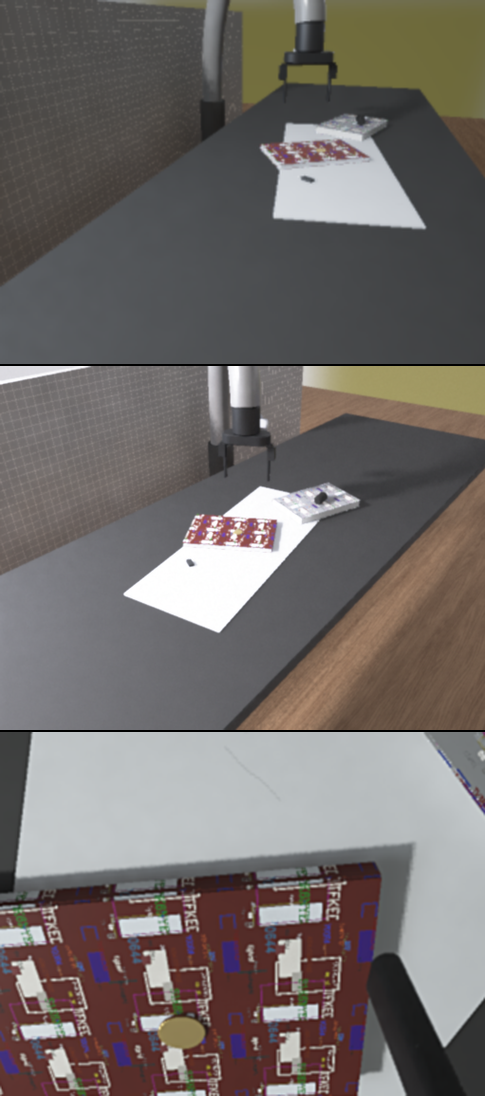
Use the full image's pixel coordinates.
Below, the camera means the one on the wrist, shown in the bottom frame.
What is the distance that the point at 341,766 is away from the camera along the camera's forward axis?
0.205 metres

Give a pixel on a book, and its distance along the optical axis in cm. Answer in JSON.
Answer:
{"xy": [137, 962], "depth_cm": 23.9}

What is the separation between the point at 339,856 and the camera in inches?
8.97

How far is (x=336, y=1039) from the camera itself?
277 mm

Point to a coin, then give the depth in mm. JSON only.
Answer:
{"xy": [181, 1031], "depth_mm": 264}

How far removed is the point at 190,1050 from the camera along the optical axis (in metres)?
0.275

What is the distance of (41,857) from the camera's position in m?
0.217

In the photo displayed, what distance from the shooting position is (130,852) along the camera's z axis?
21.9 cm
